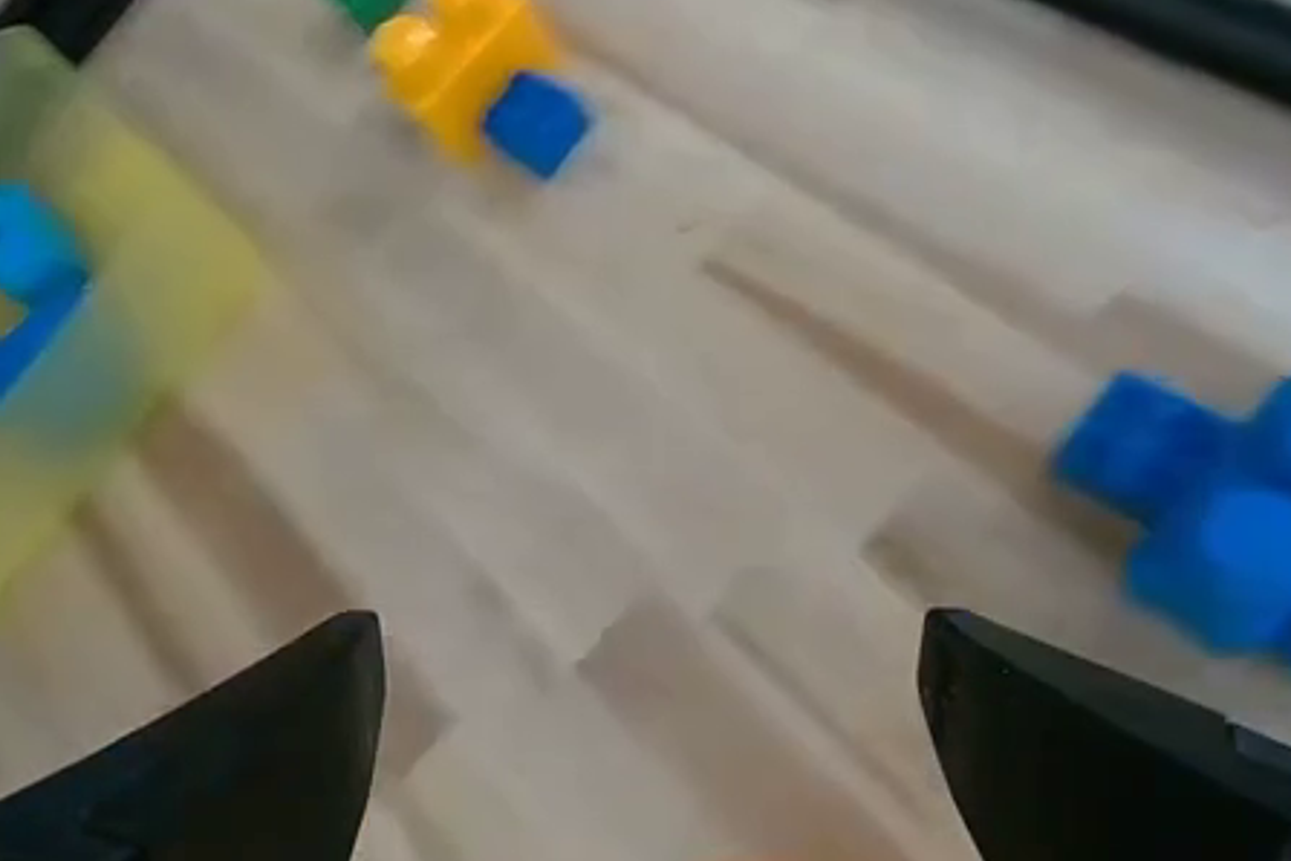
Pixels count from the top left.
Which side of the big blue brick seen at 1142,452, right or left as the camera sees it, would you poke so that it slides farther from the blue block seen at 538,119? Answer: Left
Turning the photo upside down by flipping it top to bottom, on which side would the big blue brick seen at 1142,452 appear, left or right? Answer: Right
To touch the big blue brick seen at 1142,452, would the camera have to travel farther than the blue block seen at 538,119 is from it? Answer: No
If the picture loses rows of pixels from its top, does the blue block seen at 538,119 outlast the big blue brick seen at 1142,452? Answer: No
